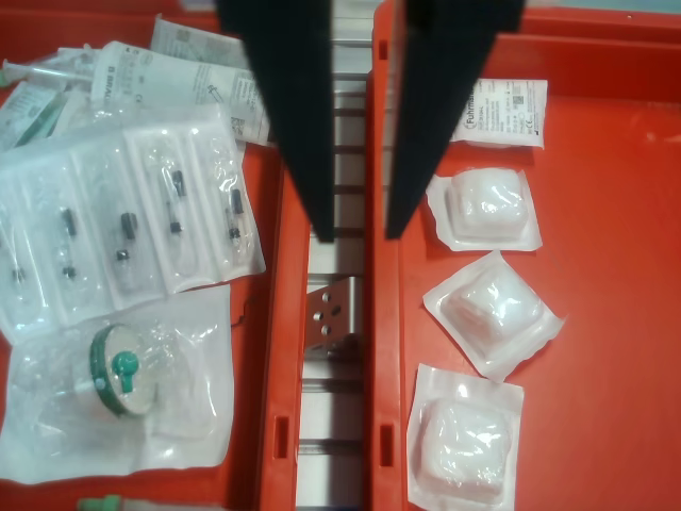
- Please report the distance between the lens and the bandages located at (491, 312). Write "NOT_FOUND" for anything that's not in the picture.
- 42.4 cm.
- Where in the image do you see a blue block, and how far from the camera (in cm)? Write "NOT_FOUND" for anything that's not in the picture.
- NOT_FOUND
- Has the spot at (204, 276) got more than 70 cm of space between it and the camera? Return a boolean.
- False
